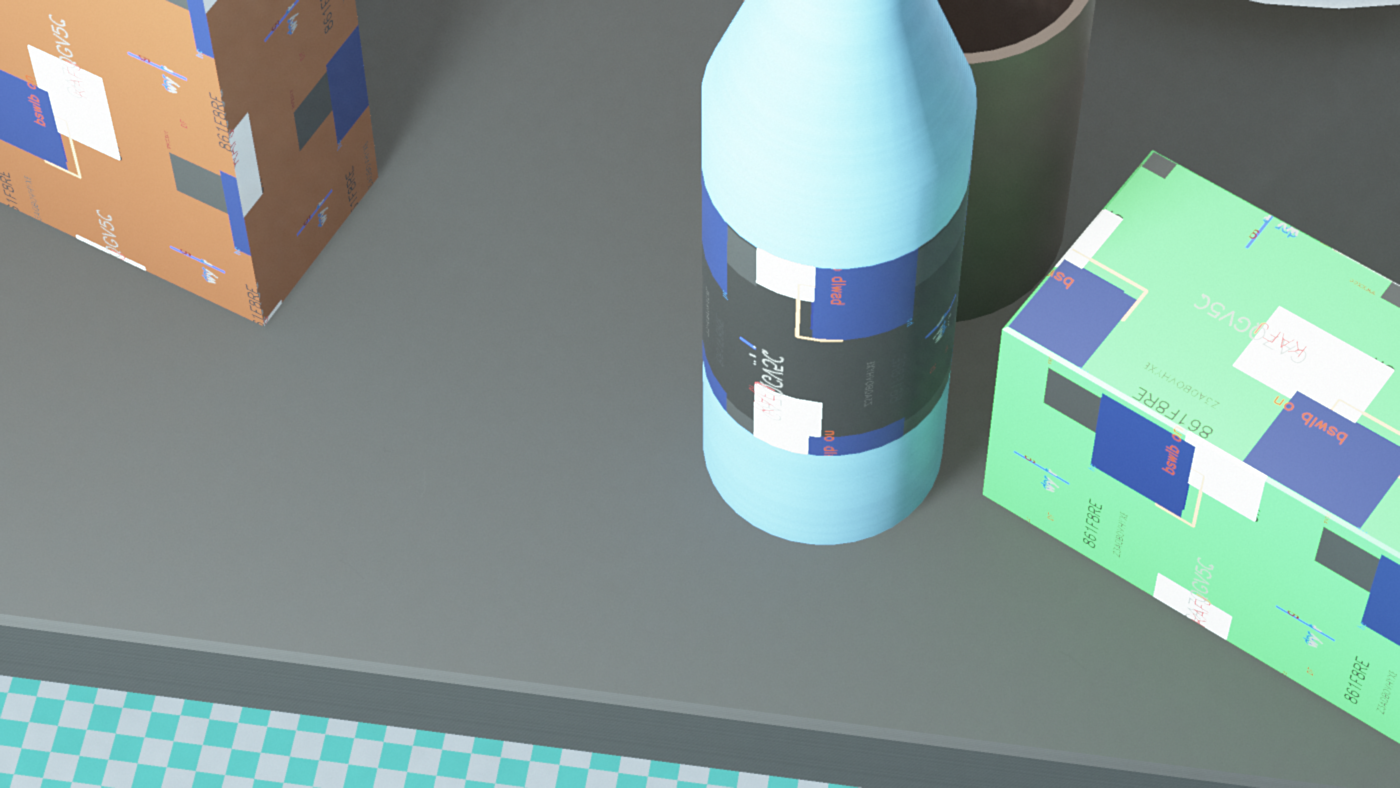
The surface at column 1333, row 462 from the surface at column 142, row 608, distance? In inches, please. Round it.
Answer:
11 inches or so.
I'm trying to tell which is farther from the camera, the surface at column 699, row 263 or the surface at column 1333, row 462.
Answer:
The surface at column 699, row 263 is more distant.
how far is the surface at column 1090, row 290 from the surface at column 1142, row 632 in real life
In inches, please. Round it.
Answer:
~4 inches
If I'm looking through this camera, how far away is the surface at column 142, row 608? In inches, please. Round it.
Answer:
33 inches or so.
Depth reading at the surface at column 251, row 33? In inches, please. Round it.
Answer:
The camera is 32 inches from the surface at column 251, row 33.
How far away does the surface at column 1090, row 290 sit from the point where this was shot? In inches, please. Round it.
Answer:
Its depth is about 32 inches.
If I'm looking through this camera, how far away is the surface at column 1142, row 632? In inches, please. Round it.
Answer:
33 inches from the camera.
